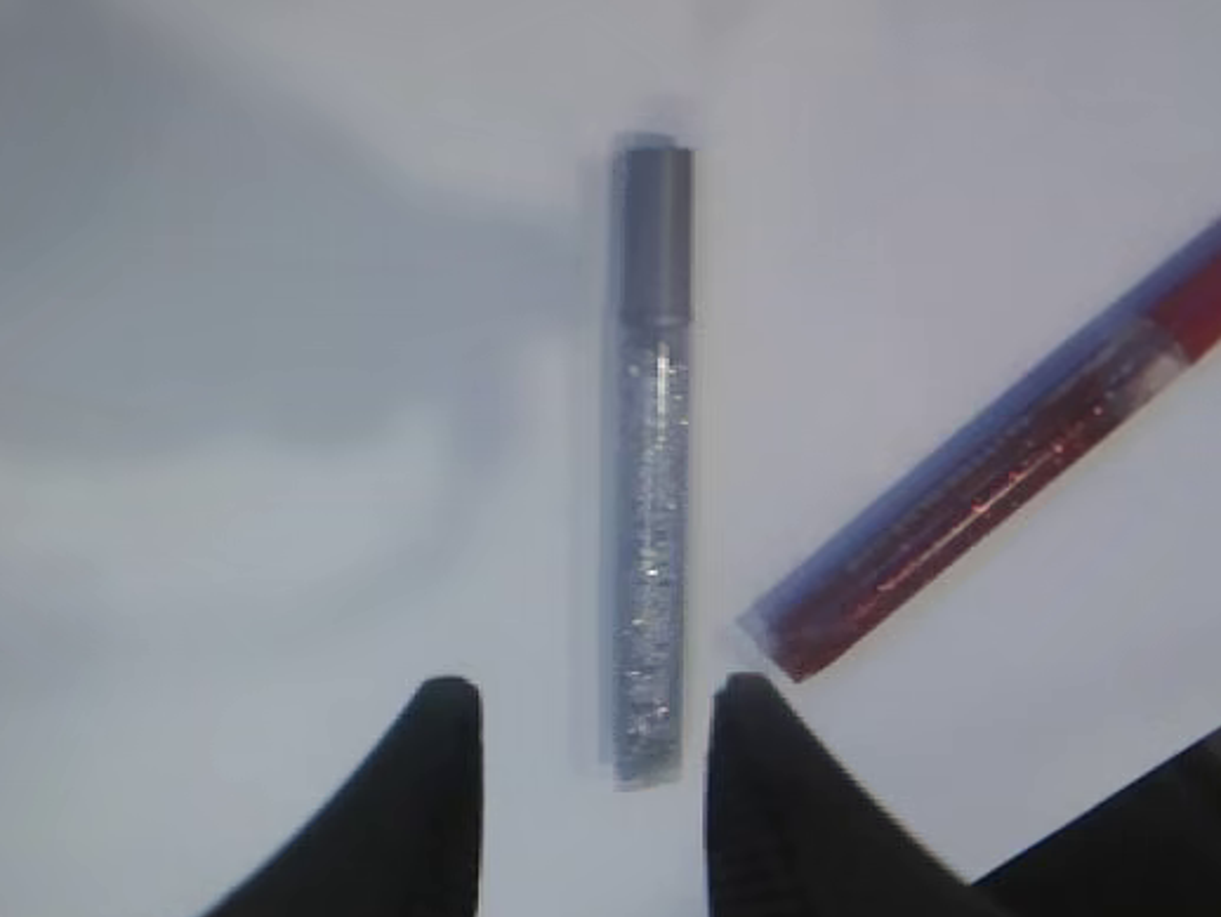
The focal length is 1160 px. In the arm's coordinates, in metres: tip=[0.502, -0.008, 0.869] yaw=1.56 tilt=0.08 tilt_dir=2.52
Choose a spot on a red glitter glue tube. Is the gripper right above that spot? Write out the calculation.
Red glitter glue tube: pixel (1090, 385)
Spot straight below the gripper: (564, 446)
Gap right in the picture ≈ 0.099 m
Gap up in the picture ≈ 0.014 m
Picture right, in the arm's axes = (cos(yaw), sin(yaw)) = (cos(1.56), sin(1.56)) = (0.011, 1.000)
Picture up, in the arm's axes = (-sin(yaw), cos(yaw)) = (-1.000, 0.011)
Move = gap right × picture right + gap up × picture up = 0.099 × (0.011, 1.000) + 0.014 × (-1.000, 0.011) = (-0.013, 0.099) m
Goal = tip + move = (0.502, -0.008) + (-0.013, 0.099) = (0.489, 0.091) m
Length of the move = √((-0.013)² + 0.099²) = 0.100 m
Lined up (within 0.02 m)? 0.100 ≥ 0.02, so no
